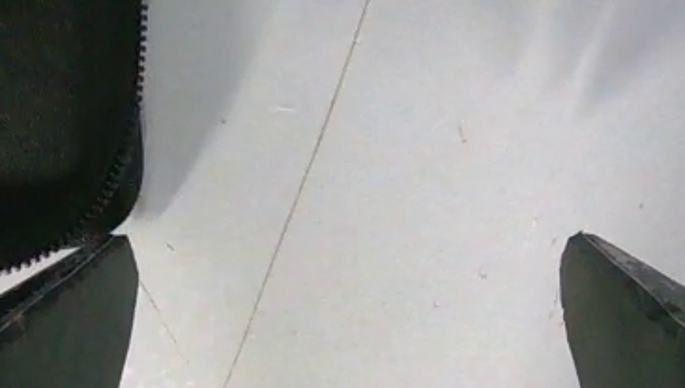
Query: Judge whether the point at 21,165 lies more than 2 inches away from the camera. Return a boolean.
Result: True
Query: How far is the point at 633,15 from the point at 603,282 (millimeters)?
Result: 63 millimeters
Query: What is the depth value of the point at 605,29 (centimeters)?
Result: 16.1 centimeters
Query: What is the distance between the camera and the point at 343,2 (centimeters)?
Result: 14.9 centimeters
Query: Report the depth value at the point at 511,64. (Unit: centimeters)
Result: 16.1 centimeters
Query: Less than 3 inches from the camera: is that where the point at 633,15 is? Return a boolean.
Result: False
